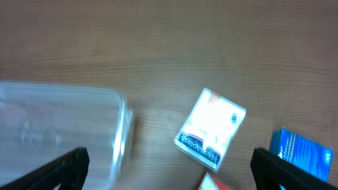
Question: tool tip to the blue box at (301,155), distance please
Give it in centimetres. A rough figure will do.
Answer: 29 centimetres

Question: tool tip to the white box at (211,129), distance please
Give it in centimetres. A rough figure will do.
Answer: 20 centimetres

